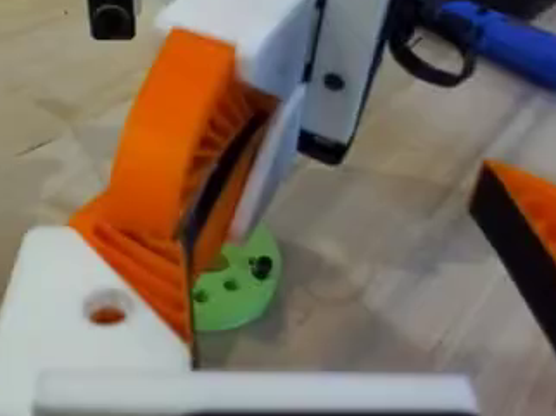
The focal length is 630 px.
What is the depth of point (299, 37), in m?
0.194
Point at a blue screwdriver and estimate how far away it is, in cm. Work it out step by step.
Pixel: (536, 54)
Endpoints: (507, 67), (524, 22)
Size in pixels = √((524 - 507)² + (67 - 22)²) = 48 px
Real size ≈ 4.6 cm
Distance from the camera = focal length × real size / size in pixels = 630 × 4.6 / 48 = 60.4 cm
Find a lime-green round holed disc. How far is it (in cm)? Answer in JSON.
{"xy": [237, 283], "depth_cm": 34.0}
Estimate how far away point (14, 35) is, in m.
0.551
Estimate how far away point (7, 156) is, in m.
0.425
